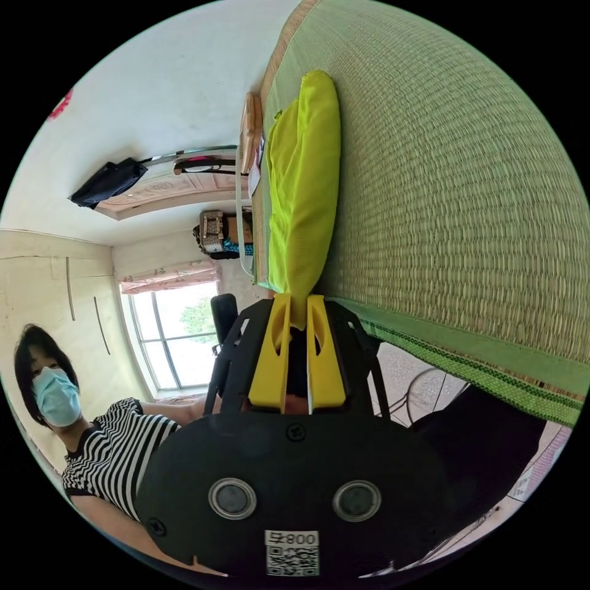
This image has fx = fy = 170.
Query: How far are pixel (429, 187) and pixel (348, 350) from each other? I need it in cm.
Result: 12.2
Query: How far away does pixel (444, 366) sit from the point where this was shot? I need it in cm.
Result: 9.1
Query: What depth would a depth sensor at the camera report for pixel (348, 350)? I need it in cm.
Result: 7.9
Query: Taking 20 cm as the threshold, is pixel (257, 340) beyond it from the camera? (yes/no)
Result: no
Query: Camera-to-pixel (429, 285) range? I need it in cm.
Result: 9.9
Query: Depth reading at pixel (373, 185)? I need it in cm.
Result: 13.7
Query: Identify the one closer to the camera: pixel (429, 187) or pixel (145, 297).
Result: pixel (429, 187)
